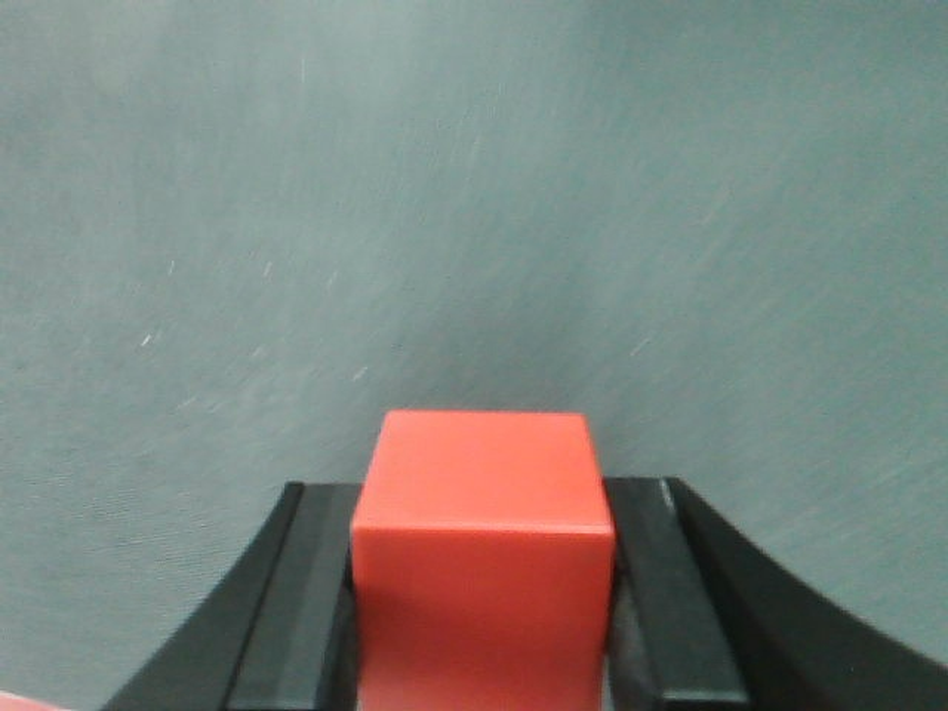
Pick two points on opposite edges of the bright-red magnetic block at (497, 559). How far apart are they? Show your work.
True span ≈ 3.4 cm
Edges: (351, 559), (615, 559)
Span in pixels = 615 − 351 = 264 px
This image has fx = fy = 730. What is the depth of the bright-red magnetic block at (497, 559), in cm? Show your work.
Distance from the camera = focal length × true span / span in pixels = 730 × 3.4 / 264 = 9.4 cm
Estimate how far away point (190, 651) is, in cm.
7.7
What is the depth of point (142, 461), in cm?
30.6
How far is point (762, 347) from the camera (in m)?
0.29
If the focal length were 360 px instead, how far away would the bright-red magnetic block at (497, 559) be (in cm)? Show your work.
Distance from the camera = focal length × true span / span in pixels = 360 × 3.4 / 264 = 4.6 cm
